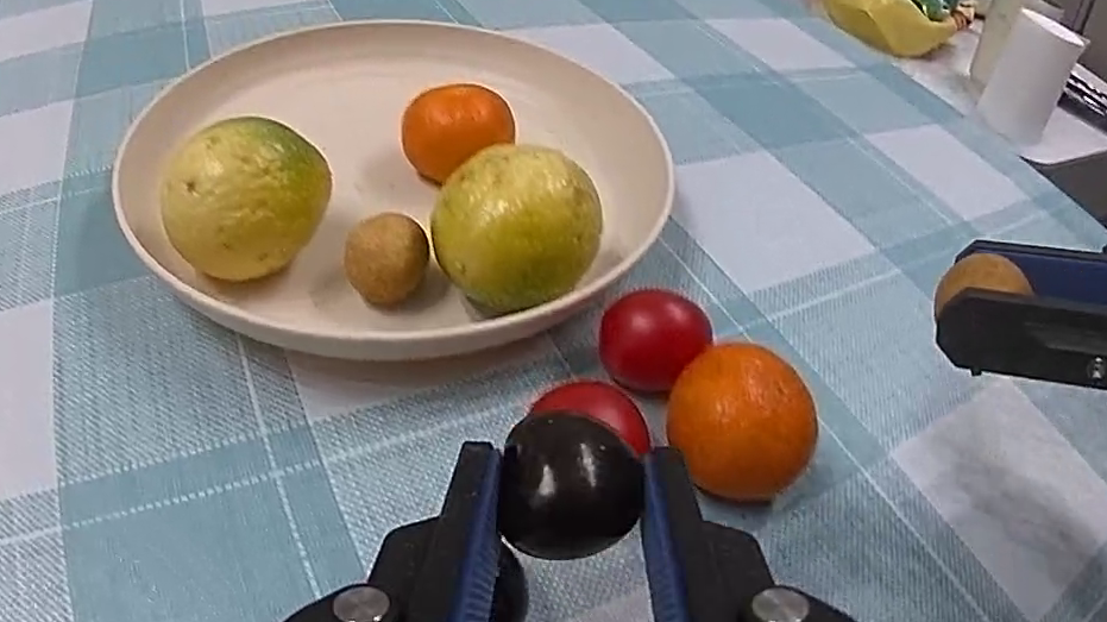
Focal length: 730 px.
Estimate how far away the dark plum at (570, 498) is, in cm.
12.3
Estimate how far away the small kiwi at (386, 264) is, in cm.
21.3
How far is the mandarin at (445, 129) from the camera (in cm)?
26.3
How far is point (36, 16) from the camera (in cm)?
35.4
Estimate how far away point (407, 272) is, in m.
0.209
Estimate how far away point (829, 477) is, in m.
0.197
